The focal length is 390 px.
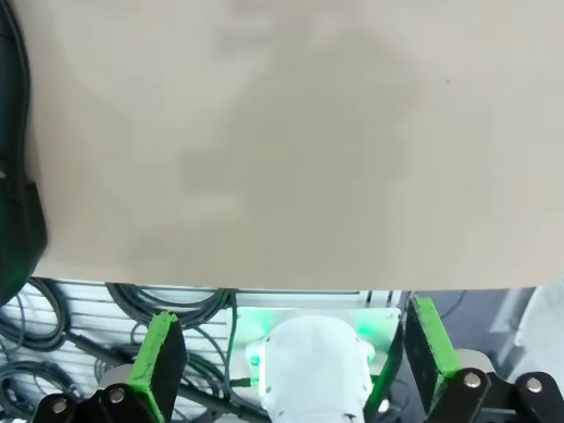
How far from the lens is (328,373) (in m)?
0.449

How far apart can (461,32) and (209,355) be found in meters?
0.531

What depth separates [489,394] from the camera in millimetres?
85

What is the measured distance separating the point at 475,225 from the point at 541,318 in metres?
1.500

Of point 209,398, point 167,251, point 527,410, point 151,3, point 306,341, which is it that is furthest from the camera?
point 209,398

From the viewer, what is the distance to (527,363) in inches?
57.05

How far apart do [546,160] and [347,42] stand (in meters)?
0.193

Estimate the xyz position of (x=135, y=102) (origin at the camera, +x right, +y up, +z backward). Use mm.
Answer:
(-100, 75, -251)

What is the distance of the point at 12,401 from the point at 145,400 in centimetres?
79.2

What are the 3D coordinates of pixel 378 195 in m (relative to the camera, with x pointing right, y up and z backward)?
(0.072, 0.012, -0.287)

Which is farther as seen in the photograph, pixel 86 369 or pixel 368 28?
pixel 86 369

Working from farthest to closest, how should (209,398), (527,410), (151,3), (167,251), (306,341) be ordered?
1. (209,398)
2. (306,341)
3. (167,251)
4. (151,3)
5. (527,410)

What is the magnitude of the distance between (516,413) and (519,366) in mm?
1903

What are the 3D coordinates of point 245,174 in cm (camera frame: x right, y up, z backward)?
(-2.6, 2.6, -27.8)

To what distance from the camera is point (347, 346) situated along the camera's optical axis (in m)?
0.495

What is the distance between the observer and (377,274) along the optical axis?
32.1cm

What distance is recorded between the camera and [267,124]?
262mm

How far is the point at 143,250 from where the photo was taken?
1.000 feet

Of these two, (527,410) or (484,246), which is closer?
(527,410)

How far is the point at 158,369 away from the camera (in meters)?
0.106

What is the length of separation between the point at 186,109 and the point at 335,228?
0.463ft

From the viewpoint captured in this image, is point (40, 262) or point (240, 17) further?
point (40, 262)

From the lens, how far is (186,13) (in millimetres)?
225
